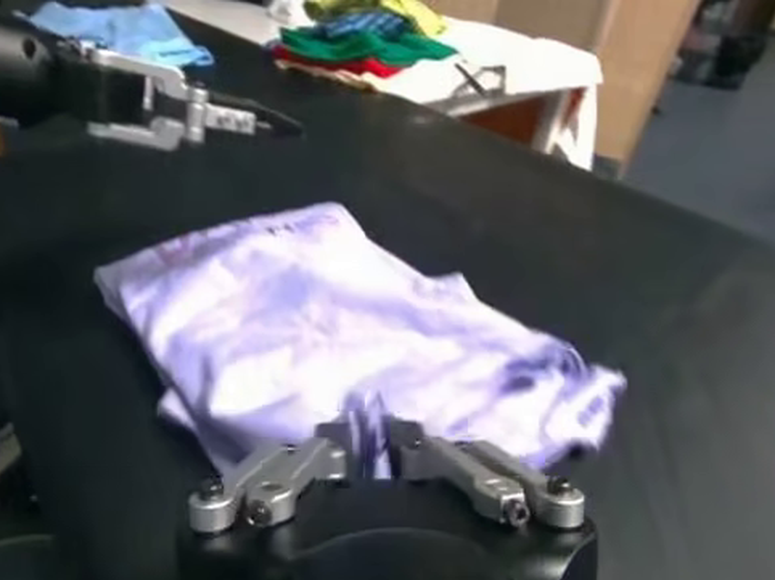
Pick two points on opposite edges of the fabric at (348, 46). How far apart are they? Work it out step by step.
Actual size ≈ 31.4 cm
Opposite edges: (281, 43), (453, 51)
Apparent size = √((453 - 281)² + (51 - 43)²) = 172 px
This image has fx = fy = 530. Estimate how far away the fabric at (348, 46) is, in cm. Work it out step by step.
Depth = focal length × actual size / apparent size = 530 × 31.4 / 172 = 96.8 cm
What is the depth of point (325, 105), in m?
0.741
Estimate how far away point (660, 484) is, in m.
0.276
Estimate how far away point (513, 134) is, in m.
1.276
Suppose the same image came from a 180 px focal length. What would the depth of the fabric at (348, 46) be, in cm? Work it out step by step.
Depth = focal length × actual size / apparent size = 180 × 31.4 / 172 = 32.9 cm
